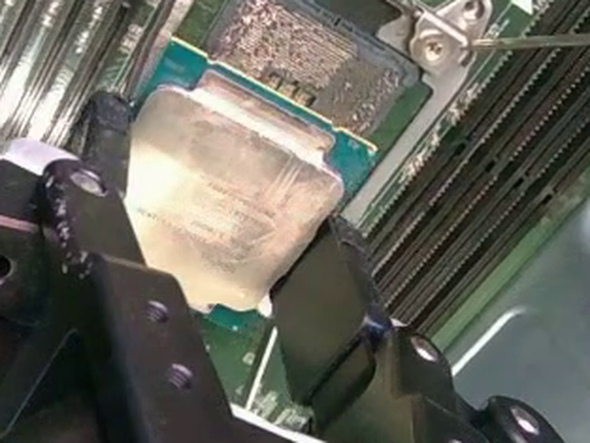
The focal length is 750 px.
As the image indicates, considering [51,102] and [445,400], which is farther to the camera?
[51,102]

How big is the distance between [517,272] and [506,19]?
75 millimetres

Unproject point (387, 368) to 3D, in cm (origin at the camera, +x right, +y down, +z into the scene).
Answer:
(1.4, 2.2, 11.6)

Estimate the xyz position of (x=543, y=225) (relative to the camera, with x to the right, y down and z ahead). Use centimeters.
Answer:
(7.0, 0.1, 22.7)

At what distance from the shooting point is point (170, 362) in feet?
0.257

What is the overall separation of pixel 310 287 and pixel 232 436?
7.4 cm

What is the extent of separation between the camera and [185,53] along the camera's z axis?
13.3cm

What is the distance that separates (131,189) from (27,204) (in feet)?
0.115

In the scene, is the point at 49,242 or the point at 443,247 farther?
the point at 443,247

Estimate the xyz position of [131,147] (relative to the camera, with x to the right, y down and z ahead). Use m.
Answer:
(-0.030, -0.014, 0.135)

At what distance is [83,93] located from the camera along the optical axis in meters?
0.188

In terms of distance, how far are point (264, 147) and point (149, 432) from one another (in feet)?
0.261

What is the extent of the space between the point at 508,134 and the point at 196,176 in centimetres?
10.1

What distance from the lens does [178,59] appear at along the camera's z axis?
0.132 metres

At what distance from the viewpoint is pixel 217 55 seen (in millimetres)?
186

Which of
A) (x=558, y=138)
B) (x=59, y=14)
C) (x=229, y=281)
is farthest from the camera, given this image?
(x=558, y=138)

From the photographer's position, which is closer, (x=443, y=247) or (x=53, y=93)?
(x=53, y=93)

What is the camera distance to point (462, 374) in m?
0.238

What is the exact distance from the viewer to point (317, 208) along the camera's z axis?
0.147 meters

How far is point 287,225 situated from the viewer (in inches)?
5.85

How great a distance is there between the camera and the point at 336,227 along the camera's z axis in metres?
0.150

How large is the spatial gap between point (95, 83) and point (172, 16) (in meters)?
0.026

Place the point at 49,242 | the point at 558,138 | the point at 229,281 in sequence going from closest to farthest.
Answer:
the point at 49,242
the point at 229,281
the point at 558,138
